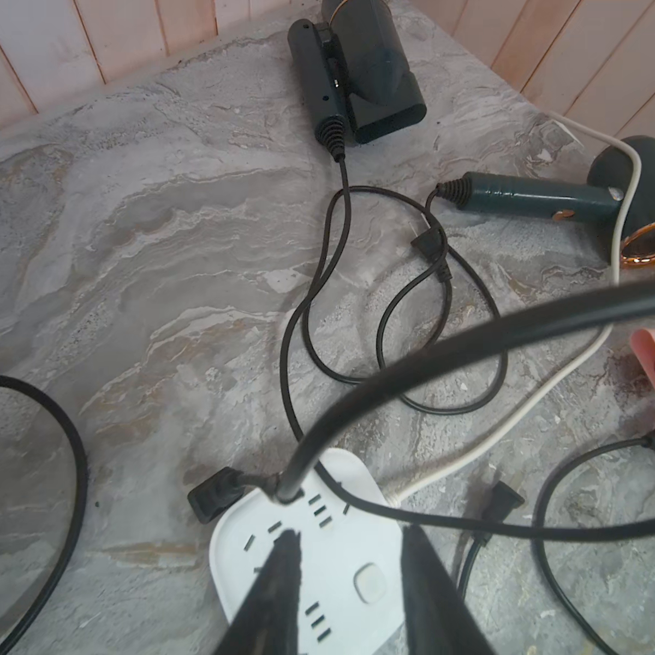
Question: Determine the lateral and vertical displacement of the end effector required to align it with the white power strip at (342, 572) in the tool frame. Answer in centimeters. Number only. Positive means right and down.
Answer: (-0.5, 10.5)

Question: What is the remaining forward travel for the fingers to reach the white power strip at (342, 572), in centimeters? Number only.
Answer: 5.8

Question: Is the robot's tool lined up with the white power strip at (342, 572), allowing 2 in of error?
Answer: No.

